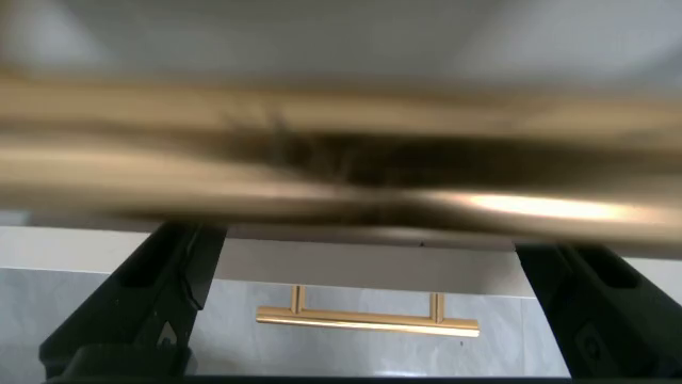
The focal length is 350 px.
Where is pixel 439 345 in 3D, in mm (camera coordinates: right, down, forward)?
(182, 281, 634)

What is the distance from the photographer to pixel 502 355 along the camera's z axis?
0.625m

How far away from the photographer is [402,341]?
0.631m

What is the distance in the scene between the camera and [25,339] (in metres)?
0.652

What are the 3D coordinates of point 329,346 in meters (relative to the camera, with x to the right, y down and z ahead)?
(-0.018, 0.281, 0.631)

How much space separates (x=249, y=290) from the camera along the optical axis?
0.644m

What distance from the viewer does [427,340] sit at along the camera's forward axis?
24.85 inches

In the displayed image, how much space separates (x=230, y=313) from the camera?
63.5 centimetres

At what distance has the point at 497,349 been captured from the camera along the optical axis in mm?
626

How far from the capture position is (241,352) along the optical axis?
623 millimetres

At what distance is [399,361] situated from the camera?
0.632 meters
